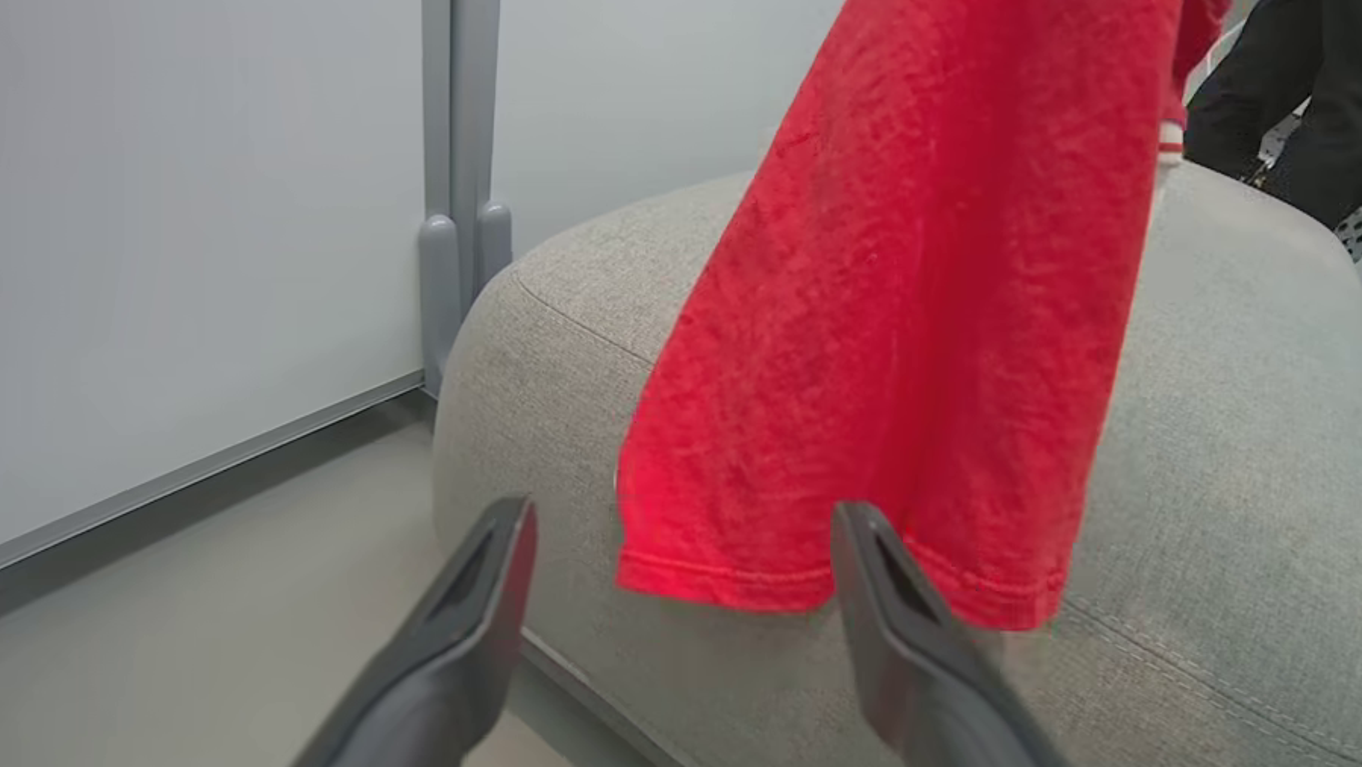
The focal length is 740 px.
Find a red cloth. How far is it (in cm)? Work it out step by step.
Position in the image: (885, 364)
Edge pixels: (736, 215), (1122, 330)
Apparent span = sqrt((1122 - 736)**2 + (330 - 215)**2) = 403 px
Real span ~ 14.5 cm
Distance from the camera = focal length * real span / apparent span = 740 * 14.5 / 403 = 26.6 cm
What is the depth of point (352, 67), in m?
0.538
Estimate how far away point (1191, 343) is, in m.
0.428
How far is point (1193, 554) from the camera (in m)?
0.301
